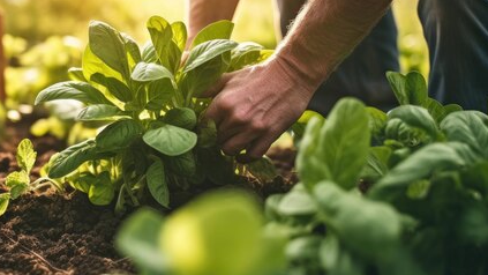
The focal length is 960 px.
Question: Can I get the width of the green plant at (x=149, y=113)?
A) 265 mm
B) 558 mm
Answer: A

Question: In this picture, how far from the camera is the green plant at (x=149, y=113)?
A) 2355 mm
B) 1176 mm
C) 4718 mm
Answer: B

